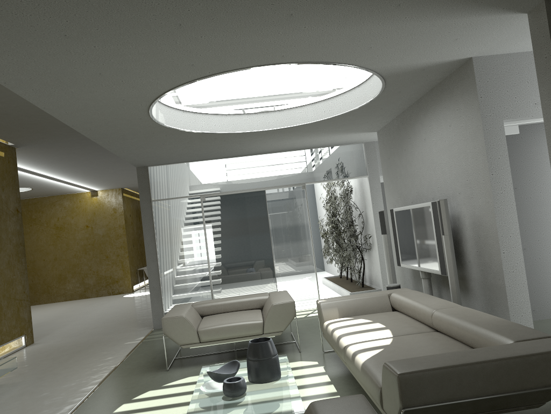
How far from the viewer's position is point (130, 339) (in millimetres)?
7255

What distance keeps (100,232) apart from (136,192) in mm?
2622

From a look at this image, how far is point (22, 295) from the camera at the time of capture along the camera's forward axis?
25.4ft

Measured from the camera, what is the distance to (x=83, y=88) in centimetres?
388

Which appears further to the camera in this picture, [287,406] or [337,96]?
[337,96]

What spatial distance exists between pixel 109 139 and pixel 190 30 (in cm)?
311

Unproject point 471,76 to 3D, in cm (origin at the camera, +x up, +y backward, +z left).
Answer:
(119, -435, -179)

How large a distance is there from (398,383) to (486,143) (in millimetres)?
2674

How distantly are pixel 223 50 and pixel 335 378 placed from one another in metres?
2.91

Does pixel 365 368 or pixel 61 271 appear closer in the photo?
pixel 365 368

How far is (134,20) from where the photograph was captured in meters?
2.83

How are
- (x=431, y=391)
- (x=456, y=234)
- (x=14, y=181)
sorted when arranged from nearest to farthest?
(x=431, y=391), (x=456, y=234), (x=14, y=181)

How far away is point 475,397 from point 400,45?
263 cm

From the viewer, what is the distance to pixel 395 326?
407cm

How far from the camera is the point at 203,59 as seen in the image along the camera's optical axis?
3581mm

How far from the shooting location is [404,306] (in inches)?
176

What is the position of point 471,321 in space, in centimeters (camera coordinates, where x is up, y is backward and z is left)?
(-78, -327, -134)

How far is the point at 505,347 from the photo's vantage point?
260 centimetres

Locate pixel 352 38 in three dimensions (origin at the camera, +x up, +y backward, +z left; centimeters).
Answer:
(124, -353, -57)

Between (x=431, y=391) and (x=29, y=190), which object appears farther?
(x=29, y=190)

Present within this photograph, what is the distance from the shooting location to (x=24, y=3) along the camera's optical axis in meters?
2.50

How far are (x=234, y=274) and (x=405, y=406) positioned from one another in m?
5.72

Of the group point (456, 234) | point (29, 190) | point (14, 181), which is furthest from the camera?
point (29, 190)
